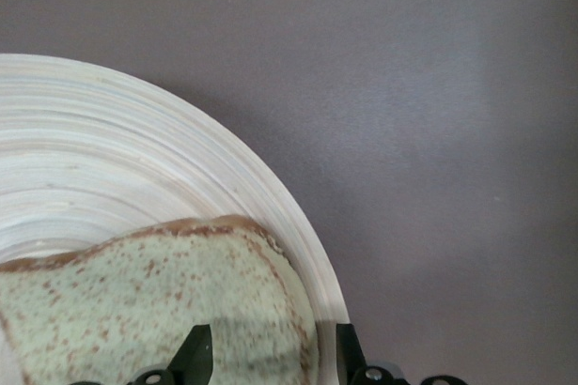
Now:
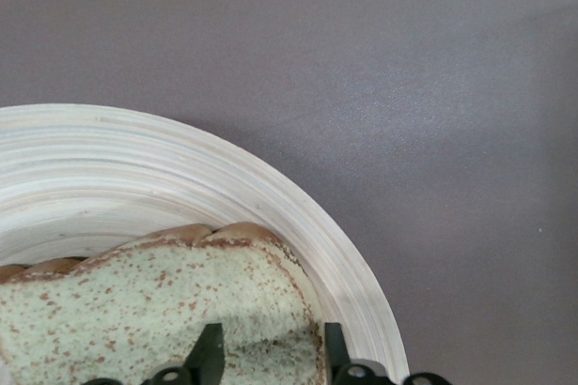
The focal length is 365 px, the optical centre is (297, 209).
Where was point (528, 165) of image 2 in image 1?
[476, 130]
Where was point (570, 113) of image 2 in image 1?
[517, 74]
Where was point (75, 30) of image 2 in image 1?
[17, 25]
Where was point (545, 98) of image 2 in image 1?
[488, 60]
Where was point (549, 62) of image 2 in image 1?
[489, 24]
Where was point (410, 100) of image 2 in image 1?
[345, 72]
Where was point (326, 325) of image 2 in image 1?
on the gripper
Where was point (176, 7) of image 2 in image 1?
out of view
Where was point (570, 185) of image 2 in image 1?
[523, 149]
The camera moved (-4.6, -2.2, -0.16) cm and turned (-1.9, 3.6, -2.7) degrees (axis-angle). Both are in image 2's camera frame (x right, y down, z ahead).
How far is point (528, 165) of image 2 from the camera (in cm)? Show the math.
Match in image 1: (476, 130)
Lens distortion: small
With the camera's turn undone = (476, 130) rotated by (1.9, -3.6, 2.7) degrees = (453, 128)
Shift in x = 453 - 528 = -75 px
Pixels from centre = 453 - 297 = 156 px
Depth = (focal length · move right - pixels from centre · move ahead) / shift = (365 · (-4.6) - 156 · (-0.16)) / (-75) = (-1679 - (-24.96)) / (-75) = -1654.04 / (-75) = 22.1 cm
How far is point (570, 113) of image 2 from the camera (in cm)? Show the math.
Match in image 1: (517, 74)
Lens distortion: small
With the camera's turn undone = (517, 74) rotated by (1.9, -3.6, 2.7) degrees = (495, 75)
Shift in x = 495 - 570 = -75 px
Pixels from centre = 495 - 297 = 198 px
Depth = (focal length · move right - pixels from centre · move ahead) / shift = (365 · (-4.6) - 198 · (-0.16)) / (-75) = (-1679 - (-31.68)) / (-75) = -1647.32 / (-75) = 22.0 cm
